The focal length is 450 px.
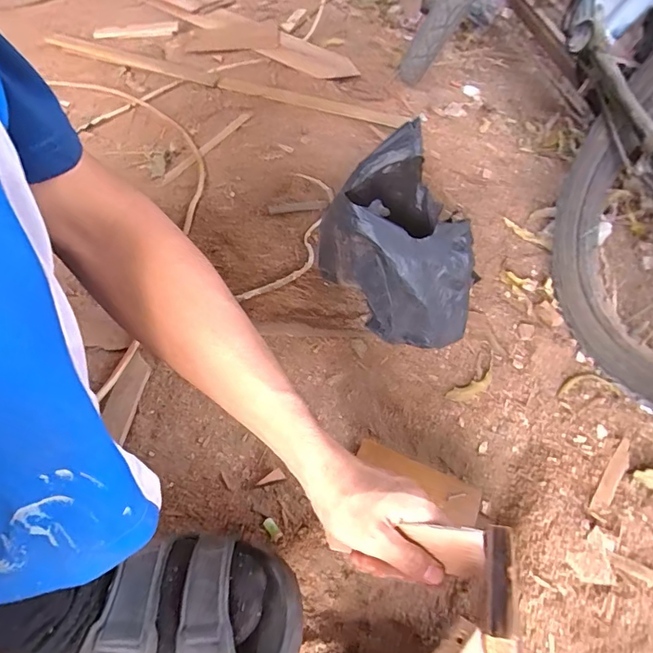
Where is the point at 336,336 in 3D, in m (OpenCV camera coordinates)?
(0.013, 0.013, 0.603)

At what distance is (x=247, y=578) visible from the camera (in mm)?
364

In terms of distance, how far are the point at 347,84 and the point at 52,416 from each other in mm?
1145

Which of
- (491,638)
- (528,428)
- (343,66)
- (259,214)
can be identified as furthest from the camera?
(343,66)

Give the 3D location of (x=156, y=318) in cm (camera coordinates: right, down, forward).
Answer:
(-11.9, -0.5, 31.5)

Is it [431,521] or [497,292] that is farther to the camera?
[497,292]

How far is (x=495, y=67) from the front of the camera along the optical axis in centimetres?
132.4

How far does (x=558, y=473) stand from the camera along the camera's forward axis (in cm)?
51.1

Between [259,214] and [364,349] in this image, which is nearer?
[364,349]

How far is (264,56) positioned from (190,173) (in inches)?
22.25

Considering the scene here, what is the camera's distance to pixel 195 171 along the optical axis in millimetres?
861

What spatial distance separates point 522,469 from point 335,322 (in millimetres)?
290

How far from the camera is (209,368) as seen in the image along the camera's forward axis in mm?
332

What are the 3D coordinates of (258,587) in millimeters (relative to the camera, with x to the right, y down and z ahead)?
(-54, 207, 361)

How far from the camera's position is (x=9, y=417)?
7.85 inches

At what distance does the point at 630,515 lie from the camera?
0.50 meters

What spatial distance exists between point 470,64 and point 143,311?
140.8cm

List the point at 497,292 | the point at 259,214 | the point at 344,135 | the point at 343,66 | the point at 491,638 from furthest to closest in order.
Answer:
1. the point at 343,66
2. the point at 344,135
3. the point at 259,214
4. the point at 497,292
5. the point at 491,638

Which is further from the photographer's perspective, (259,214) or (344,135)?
(344,135)

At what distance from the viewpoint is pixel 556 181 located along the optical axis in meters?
0.90

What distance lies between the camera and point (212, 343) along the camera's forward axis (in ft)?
1.05

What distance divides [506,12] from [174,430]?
1893 millimetres

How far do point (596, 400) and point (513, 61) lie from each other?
1.24 meters
